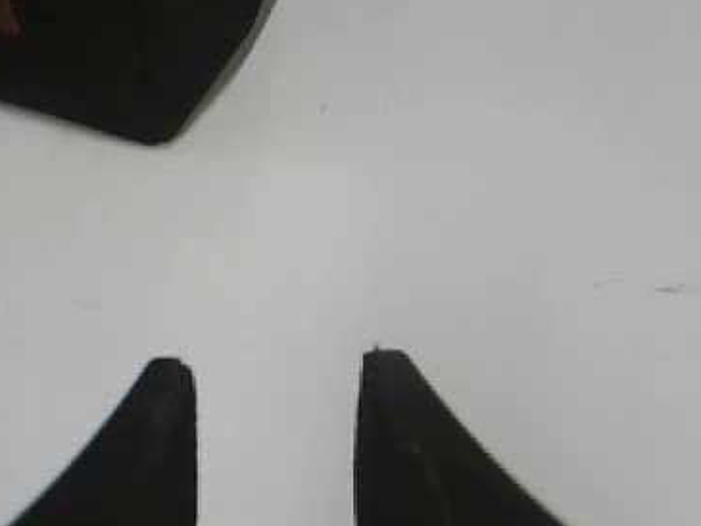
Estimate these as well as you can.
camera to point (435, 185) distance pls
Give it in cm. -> About 42.6 cm.
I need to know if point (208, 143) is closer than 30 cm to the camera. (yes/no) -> No.
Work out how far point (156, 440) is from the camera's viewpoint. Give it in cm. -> About 9.3 cm.
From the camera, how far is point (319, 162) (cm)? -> About 42.8 cm.
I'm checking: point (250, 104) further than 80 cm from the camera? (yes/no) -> No.
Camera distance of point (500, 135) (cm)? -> About 44.3 cm.
